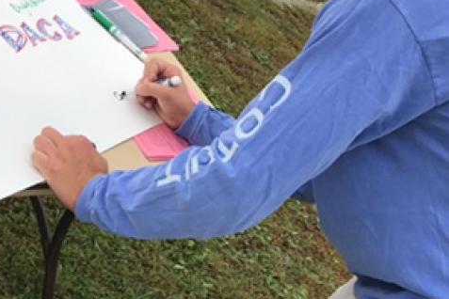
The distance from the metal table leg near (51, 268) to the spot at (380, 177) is 135cm.
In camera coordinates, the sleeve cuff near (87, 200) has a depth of 270cm.
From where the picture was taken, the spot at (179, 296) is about 444cm away.
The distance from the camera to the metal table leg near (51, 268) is 366cm.
